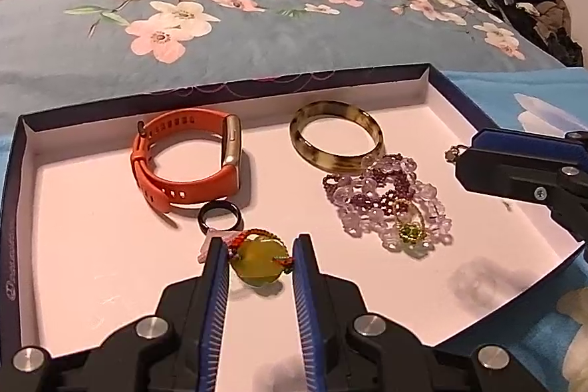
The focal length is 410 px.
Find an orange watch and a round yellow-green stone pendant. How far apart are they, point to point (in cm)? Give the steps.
Orange watch: pixel (162, 194), depth ≈ 20.0 cm
Round yellow-green stone pendant: pixel (259, 260), depth ≈ 12.3 cm
Gap across the image ≈ 4.9 cm
Depth gap = 20.0 − 12.3 = 7.7 cm
Total distance = √(gap across the image² + depth gap²) = √(4.9² + 7.7²) = 9.1 cm
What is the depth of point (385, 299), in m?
0.182
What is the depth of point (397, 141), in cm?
27.2
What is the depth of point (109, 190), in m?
0.217
